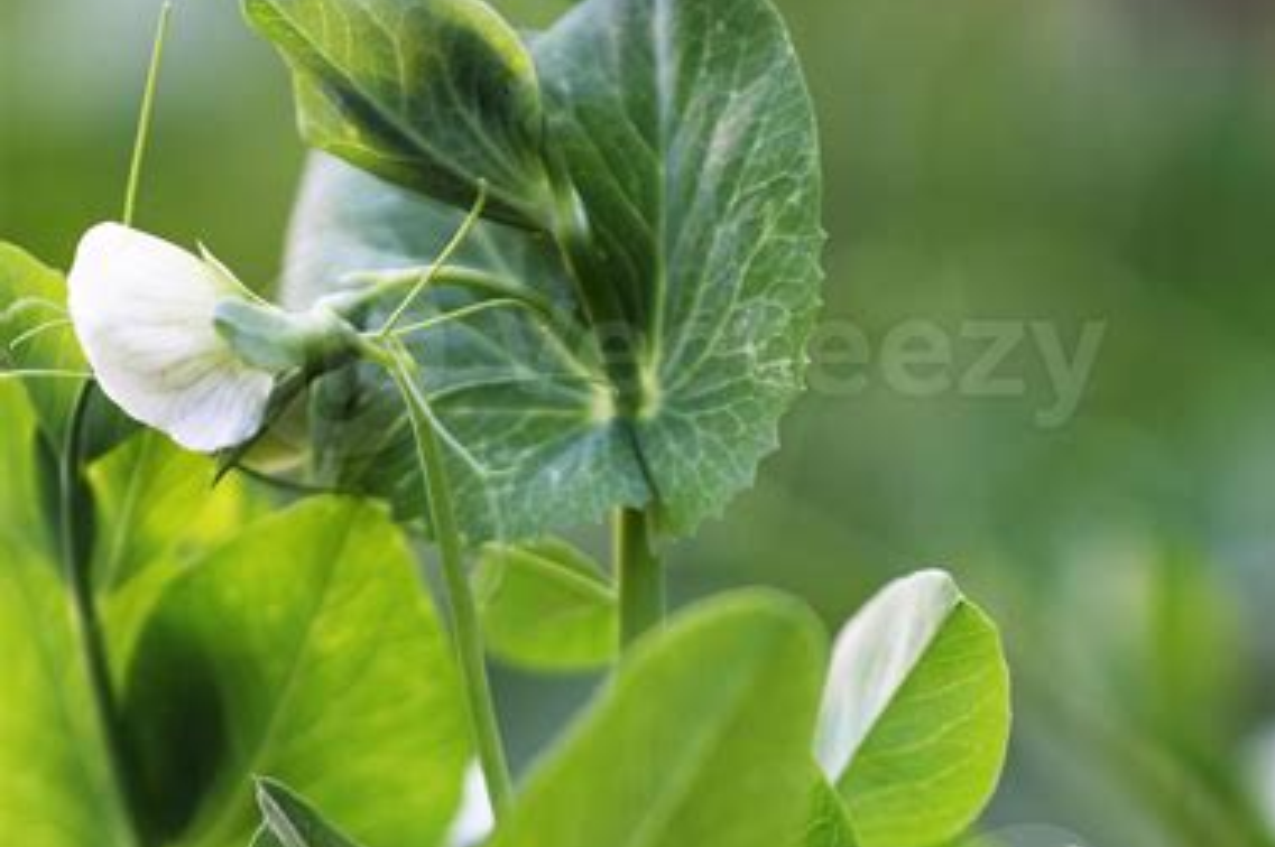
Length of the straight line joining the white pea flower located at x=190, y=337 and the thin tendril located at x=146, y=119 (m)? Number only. 0.024
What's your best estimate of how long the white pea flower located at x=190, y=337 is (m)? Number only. 0.025
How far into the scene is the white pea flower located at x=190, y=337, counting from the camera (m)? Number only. 0.372
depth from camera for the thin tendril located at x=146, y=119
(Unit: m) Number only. 0.381
